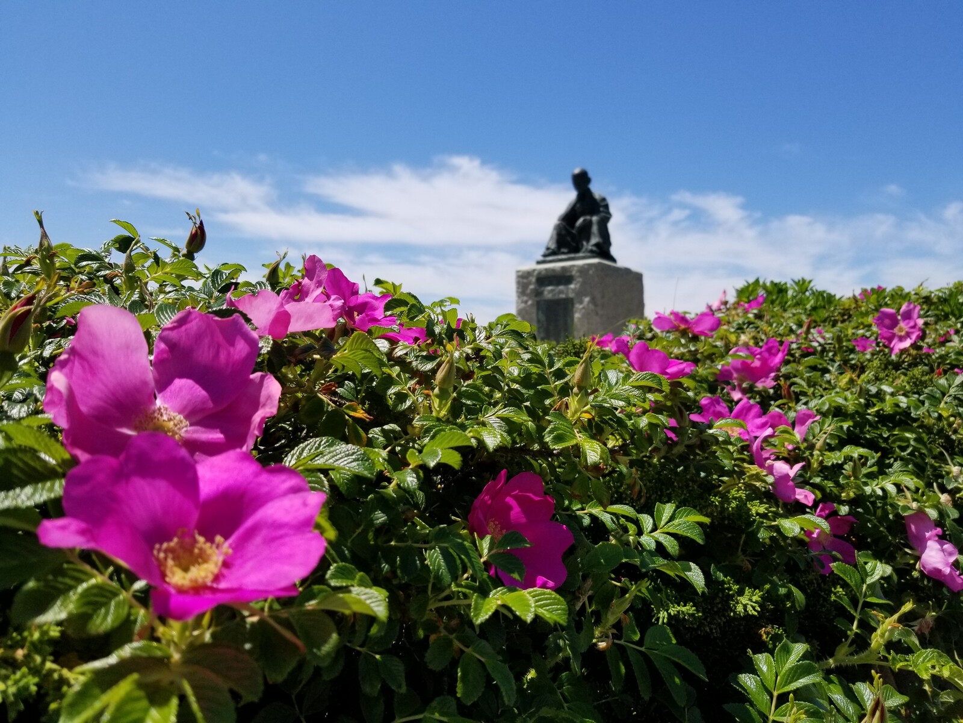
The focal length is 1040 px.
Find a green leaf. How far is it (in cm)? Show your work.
Pixel: (330, 457)
Opposite edges: (288, 452), (374, 463)
Apparent size = √((374 - 288)² + (463 - 452)²) = 87 px
Real size ≈ 3.2 cm
Distance from the camera = focal length × real size / apparent size = 1040 × 3.2 / 87 = 38.3 cm
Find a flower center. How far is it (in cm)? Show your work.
Pixel: (190, 560)
Opposite edges: (158, 566), (230, 552)
Apparent size = √((230 - 158)² + (566 - 552)²) = 73 px
Real size ≈ 2.2 cm
Distance from the camera = focal length × real size / apparent size = 1040 × 2.2 / 73 = 31.3 cm
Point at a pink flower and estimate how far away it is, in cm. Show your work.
Pixel: (192, 523)
Opposite edges: (65, 502), (322, 546)
Apparent size = √((322 - 65)² + (546 - 502)²) = 261 px
Real size ≈ 7.9 cm
Distance from the camera = focal length × real size / apparent size = 1040 × 7.9 / 261 = 31.5 cm
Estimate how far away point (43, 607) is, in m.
0.308
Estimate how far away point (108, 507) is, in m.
0.305
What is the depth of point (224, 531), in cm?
32.9
